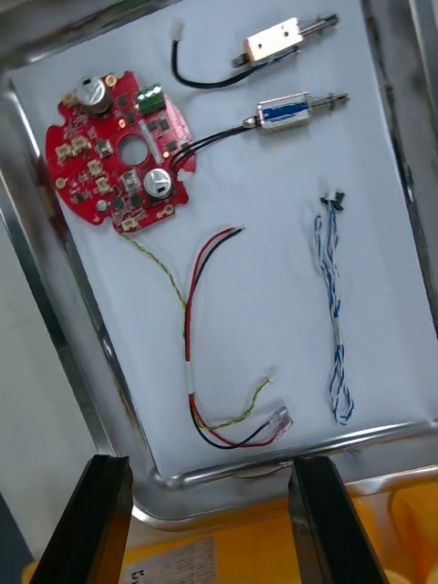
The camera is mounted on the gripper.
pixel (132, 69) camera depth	216 mm
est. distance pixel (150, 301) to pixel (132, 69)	144 mm
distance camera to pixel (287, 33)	193 mm
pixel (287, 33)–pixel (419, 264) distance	155 mm
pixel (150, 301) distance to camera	245 mm
